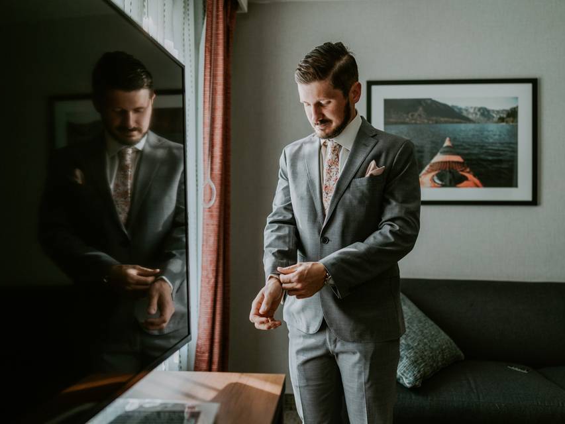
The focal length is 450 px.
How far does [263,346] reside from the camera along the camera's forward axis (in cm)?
287

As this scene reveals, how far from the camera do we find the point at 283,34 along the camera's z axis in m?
2.83

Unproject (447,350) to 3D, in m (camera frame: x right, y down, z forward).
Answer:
(0.82, 0.69, 2.21)

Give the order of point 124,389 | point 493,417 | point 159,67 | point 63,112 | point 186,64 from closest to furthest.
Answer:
point 63,112
point 124,389
point 159,67
point 493,417
point 186,64

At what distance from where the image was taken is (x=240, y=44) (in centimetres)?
287

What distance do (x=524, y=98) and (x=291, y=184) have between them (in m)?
2.01

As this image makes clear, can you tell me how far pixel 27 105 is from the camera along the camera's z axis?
2.30ft

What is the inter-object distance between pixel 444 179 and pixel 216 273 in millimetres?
1490

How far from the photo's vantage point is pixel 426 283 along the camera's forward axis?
258cm

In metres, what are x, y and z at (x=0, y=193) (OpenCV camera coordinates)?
(-0.40, -0.03, 0.65)

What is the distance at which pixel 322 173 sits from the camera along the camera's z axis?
1.37 meters

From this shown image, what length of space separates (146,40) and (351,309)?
908 mm

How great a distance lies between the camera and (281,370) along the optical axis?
2.85m

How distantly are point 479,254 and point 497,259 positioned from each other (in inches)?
4.4

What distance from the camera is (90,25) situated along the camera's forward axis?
2.88 feet

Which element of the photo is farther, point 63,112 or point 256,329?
point 256,329

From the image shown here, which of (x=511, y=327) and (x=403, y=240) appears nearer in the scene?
(x=403, y=240)

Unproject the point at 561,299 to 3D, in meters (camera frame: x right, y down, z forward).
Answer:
(1.56, 0.49, 2.46)

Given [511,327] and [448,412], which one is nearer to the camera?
[448,412]

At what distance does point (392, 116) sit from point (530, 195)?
3.16 ft

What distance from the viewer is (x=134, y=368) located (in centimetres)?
110

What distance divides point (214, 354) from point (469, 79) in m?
2.17

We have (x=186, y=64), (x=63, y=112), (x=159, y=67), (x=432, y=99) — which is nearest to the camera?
(x=63, y=112)
